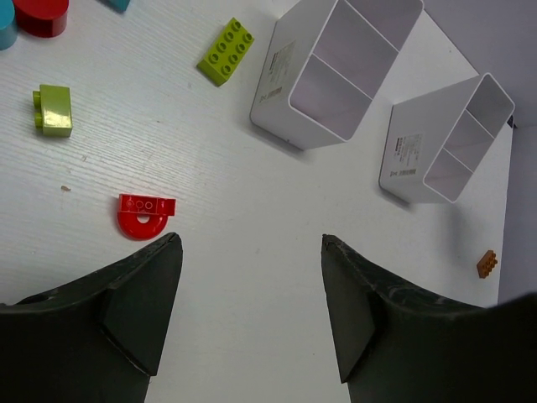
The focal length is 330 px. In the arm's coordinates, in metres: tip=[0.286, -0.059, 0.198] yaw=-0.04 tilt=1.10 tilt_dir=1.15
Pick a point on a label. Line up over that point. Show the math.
Label: at (280, 62)
Spot straight below the gripper: (137, 237)
Error right in the picture: about 0.127 m
Error up in the picture: about 0.184 m
Picture right, in the arm's axes = (cos(yaw), sin(yaw)) = (cos(-0.04), sin(-0.04)) = (0.999, -0.040)
Picture up, in the arm's axes = (-sin(yaw), cos(yaw)) = (0.040, 0.999)
Move = error right * picture right + error up * picture up = 0.127 * (0.999, -0.040) + 0.184 * (0.040, 0.999) = (0.134, 0.179) m
Goal = tip + move = (0.286, -0.059) + (0.134, 0.179) = (0.420, 0.120) m
Distance to move = sqrt(0.134^2 + 0.179^2) = 0.224 m
Lined up to begin with (within 0.02 m)? 0.224 >= 0.02, so no
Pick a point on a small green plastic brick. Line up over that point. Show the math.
Small green plastic brick: at (233, 42)
Spot straight below the gripper: (137, 237)
Error right in the picture: about 0.082 m
Error up in the picture: about 0.202 m
Picture right, in the arm's axes = (cos(yaw), sin(yaw)) = (cos(-0.04), sin(-0.04)) = (0.999, -0.040)
Picture up, in the arm's axes = (-sin(yaw), cos(yaw)) = (0.040, 0.999)
Move = error right * picture right + error up * picture up = 0.082 * (0.999, -0.040) + 0.202 * (0.040, 0.999) = (0.090, 0.199) m
Goal = tip + move = (0.286, -0.059) + (0.090, 0.199) = (0.376, 0.140) m
Distance to move = sqrt(0.090^2 + 0.199^2) = 0.218 m
Lined up to begin with (within 0.02 m)? 0.218 >= 0.02, so no
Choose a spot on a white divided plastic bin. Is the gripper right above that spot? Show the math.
White divided plastic bin: at (334, 49)
Spot straight below the gripper: (137, 237)
Error right in the picture: about 0.183 m
Error up in the picture: about 0.205 m
Picture right, in the arm's axes = (cos(yaw), sin(yaw)) = (cos(-0.04), sin(-0.04)) = (0.999, -0.040)
Picture up, in the arm's axes = (-sin(yaw), cos(yaw)) = (0.040, 0.999)
Move = error right * picture right + error up * picture up = 0.183 * (0.999, -0.040) + 0.205 * (0.040, 0.999) = (0.191, 0.197) m
Goal = tip + move = (0.286, -0.059) + (0.191, 0.197) = (0.477, 0.138) m
Distance to move = sqrt(0.191^2 + 0.197^2) = 0.274 m
Lined up (within 0.02 m)? 0.274 >= 0.02, so no
